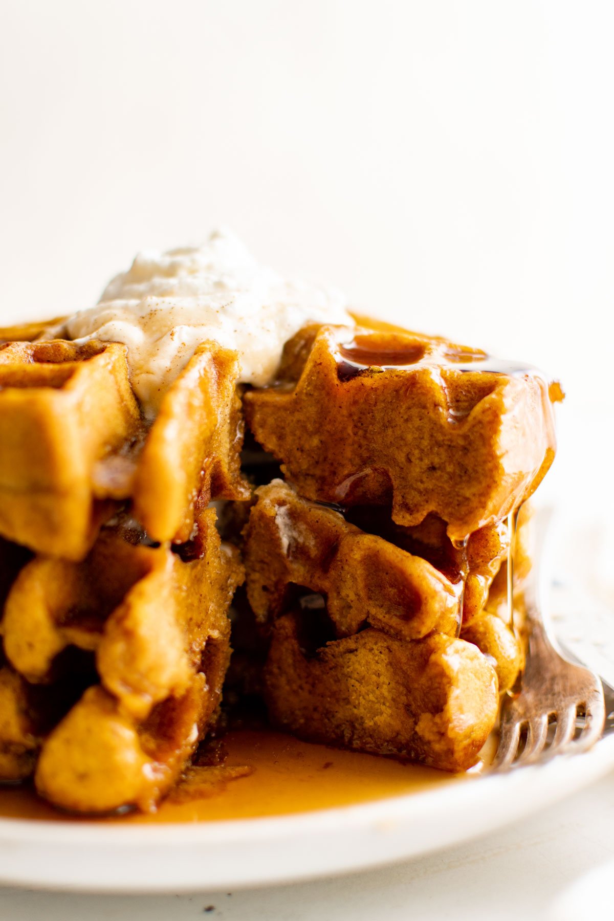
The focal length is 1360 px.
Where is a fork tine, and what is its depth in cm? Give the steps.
Pixel: (592, 722)
Opposite edges: (584, 750), (600, 694)
Span in pixels = √((600 − 584)² + (750 − 694)²) = 58 px
Real span ≈ 1.2 cm
Depth = focal length × real span ÷ span in pixels = 1360 × 1.2 ÷ 58 = 28.1 cm
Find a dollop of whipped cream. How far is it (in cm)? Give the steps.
Pixel: (203, 313)
Opposite edges: (65, 327), (344, 299)
Span in pixels = √((344 − 65)² + (327 − 299)²) = 280 px
Real span ≈ 6.5 cm
Depth = focal length × real span ÷ span in pixels = 1360 × 6.5 ÷ 280 = 31.6 cm
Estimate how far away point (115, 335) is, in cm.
30.1
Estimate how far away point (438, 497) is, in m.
0.286
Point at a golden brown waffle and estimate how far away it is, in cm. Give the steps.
Pixel: (407, 425)
Opposite edges: (247, 395), (553, 453)
Span in pixels = √((553 − 247)² + (453 − 395)²) = 311 px
Real span ≈ 6.7 cm
Depth = focal length × real span ÷ span in pixels = 1360 × 6.7 ÷ 311 = 29.3 cm
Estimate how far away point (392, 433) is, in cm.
29.0
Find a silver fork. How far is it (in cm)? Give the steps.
Pixel: (547, 683)
Opposite edges: (543, 510), (549, 757)
Span in pixels = √((549 − 543)² + (757 − 510)²) = 247 px
Real span ≈ 5.5 cm
Depth = focal length × real span ÷ span in pixels = 1360 × 5.5 ÷ 247 = 30.3 cm
